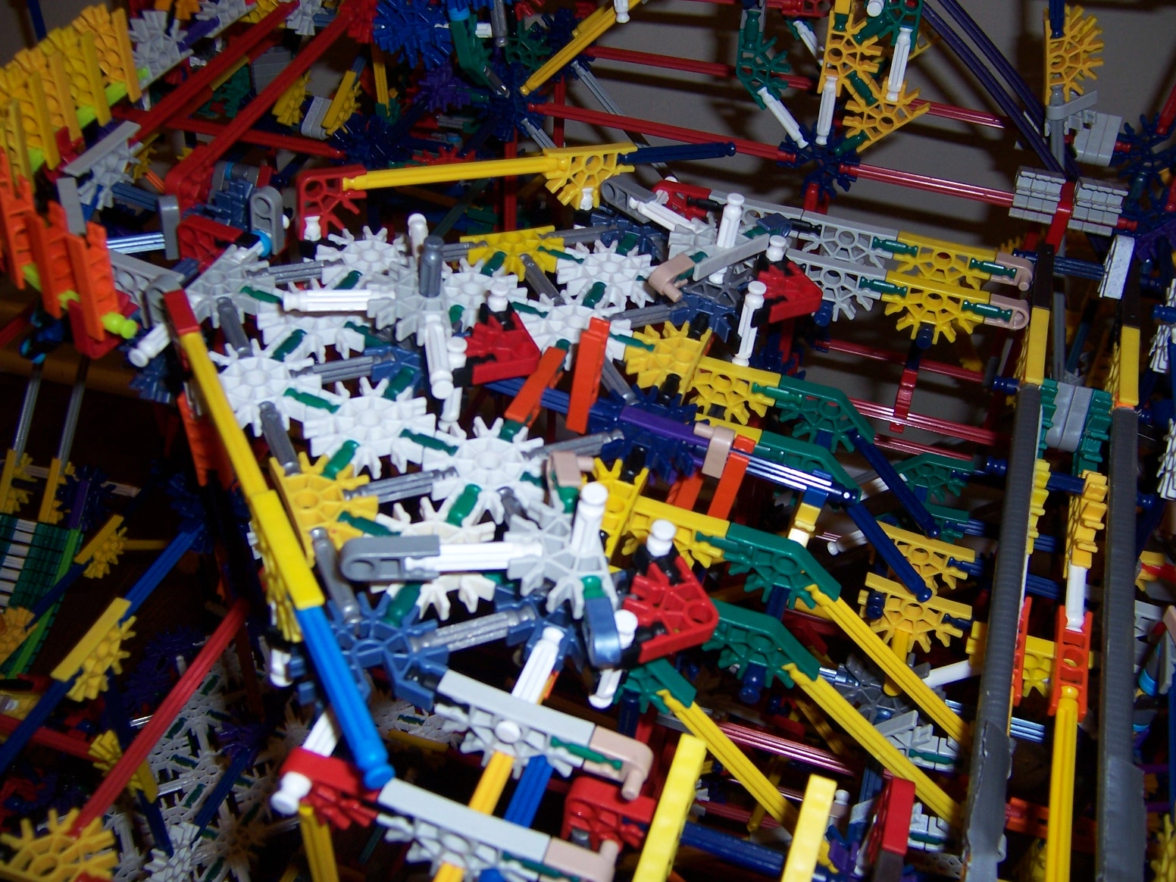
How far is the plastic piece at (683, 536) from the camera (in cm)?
33.9
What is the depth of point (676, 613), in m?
0.281
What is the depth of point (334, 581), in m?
0.285
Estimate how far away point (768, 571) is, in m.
0.315
